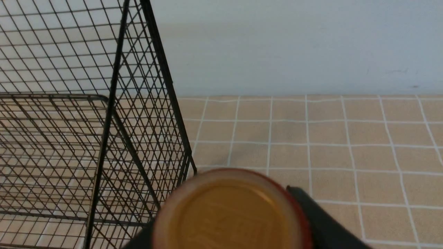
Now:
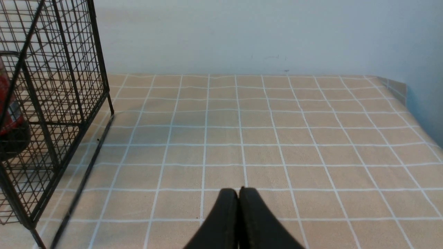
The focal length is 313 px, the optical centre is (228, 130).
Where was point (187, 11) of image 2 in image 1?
[282, 23]
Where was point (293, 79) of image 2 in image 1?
[426, 102]
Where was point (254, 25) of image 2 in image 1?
[376, 36]
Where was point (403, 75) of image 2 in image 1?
out of view
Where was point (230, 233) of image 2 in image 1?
on the gripper
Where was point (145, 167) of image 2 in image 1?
out of view
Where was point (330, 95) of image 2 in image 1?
out of view
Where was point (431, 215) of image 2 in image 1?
out of view
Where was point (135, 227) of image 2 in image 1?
out of view
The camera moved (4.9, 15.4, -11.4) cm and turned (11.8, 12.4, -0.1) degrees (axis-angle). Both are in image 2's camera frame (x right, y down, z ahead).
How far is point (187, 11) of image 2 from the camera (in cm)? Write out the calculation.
In image 1: (282, 23)
Lens distortion: small
Corrected for the turn = (282, 23) rotated by (-11.8, -12.4, 0.1) degrees = (213, 92)
Parallax in y = 92 − 11 = 81 px
Pixels from centre = 92 − 130 = -38 px
Depth = (focal length × move down − pixels from centre × move ahead) / parallax = (313 × 15.4 − (-38) × (-11.4)) / 81 = (4820.2 − 433.2) / 81 = 4387 / 81 = 54.2 cm
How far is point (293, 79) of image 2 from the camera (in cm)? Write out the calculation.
In image 1: (426, 102)
Lens distortion: small
Corrected for the turn = (426, 102) rotated by (-11.8, -12.4, 0.1) degrees = (342, 167)
Parallax in y = 167 − 79 = 88 px
Pixels from centre = 167 − 130 = 37 px
Depth = (focal length × move down − pixels from centre × move ahead) / parallax = (313 × 15.4 − 37 × (-11.4)) / 88 = (4820.2 − (-421.8)) / 88 = 5242 / 88 = 59.6 cm
